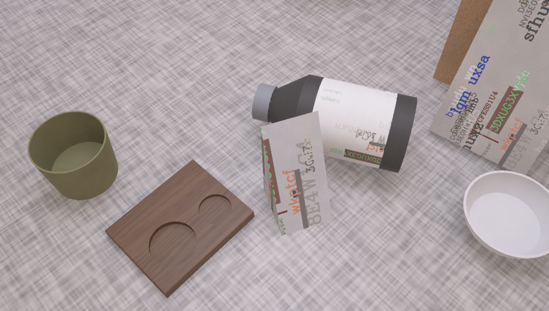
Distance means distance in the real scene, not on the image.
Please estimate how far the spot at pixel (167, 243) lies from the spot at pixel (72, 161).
11.0 centimetres
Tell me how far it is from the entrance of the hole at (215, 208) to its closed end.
0.3 centimetres
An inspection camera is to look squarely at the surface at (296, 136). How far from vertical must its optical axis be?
63°
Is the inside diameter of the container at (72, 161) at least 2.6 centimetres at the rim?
Yes
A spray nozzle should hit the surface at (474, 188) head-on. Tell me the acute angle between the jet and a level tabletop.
22°
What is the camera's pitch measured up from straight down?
34°
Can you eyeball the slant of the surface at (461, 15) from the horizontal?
90°
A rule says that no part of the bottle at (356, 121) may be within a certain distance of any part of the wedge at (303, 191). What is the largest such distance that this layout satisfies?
0.7 centimetres
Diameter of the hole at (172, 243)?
3.5 centimetres
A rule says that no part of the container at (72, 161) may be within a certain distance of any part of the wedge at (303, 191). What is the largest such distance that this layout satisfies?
11.7 centimetres
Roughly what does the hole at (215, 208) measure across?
2.5 centimetres
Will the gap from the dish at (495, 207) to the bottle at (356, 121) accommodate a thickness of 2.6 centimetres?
Yes
